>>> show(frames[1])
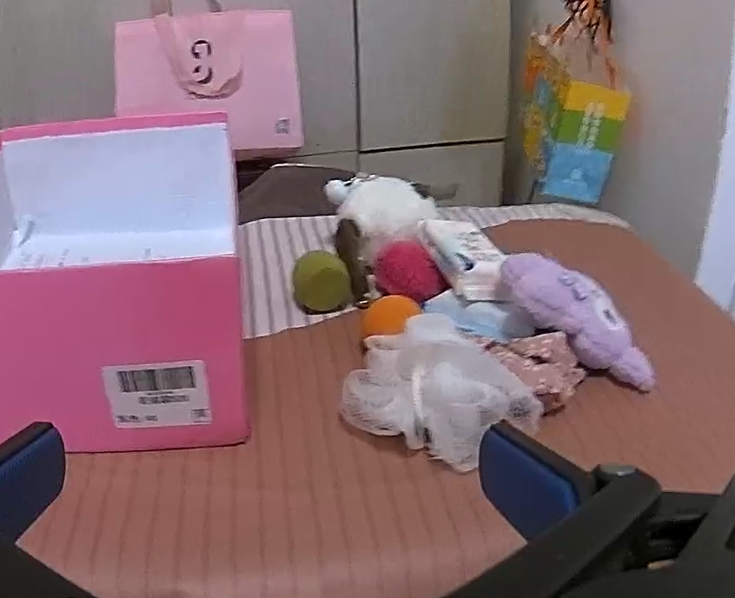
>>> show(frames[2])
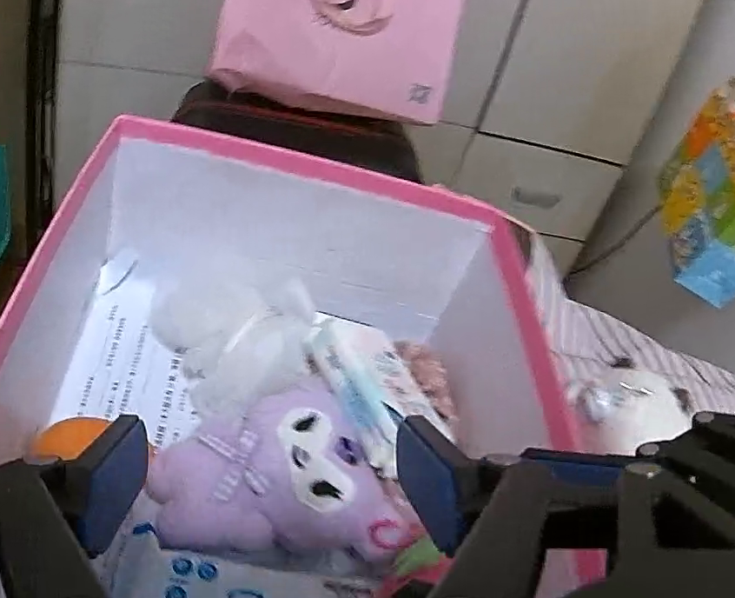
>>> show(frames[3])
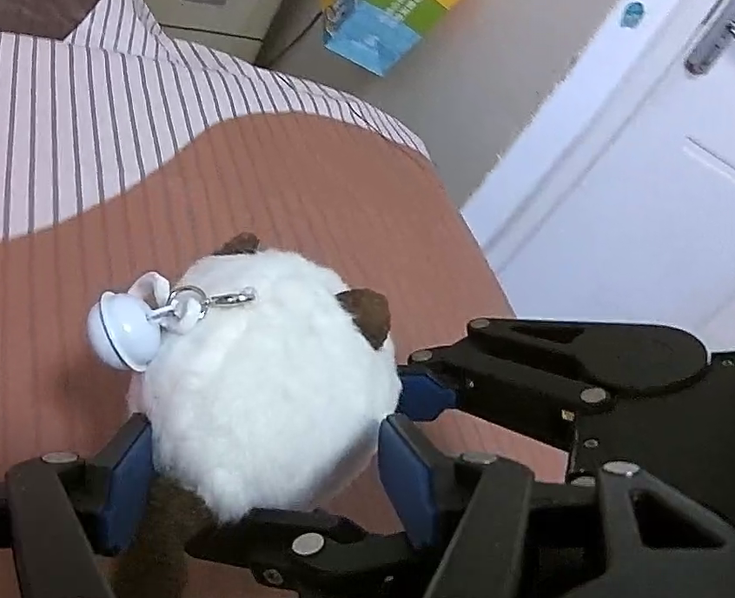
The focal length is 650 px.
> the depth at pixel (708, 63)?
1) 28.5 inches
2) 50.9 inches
1
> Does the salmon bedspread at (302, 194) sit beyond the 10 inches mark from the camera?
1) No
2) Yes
2
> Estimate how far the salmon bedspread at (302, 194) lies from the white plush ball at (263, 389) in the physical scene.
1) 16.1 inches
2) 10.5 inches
2
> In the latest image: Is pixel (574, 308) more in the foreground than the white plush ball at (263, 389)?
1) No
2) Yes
1
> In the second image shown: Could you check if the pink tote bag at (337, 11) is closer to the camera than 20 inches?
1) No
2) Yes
1
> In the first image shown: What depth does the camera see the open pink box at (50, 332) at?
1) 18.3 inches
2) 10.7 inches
2
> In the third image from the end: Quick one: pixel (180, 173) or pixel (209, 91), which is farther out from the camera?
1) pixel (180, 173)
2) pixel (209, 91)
2
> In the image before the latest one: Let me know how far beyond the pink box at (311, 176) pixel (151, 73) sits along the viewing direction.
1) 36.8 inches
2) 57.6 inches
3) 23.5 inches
3
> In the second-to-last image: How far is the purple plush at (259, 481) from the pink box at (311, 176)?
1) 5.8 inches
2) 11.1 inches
1
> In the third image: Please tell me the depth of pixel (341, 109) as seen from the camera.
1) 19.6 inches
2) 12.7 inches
1
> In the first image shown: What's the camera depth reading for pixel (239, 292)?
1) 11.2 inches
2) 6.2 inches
1
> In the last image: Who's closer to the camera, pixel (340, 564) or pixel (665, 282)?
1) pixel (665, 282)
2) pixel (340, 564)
2
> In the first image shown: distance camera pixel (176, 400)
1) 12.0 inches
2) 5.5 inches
1
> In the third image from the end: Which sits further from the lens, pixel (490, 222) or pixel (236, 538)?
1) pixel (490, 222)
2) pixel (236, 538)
1
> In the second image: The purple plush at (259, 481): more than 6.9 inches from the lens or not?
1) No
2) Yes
2
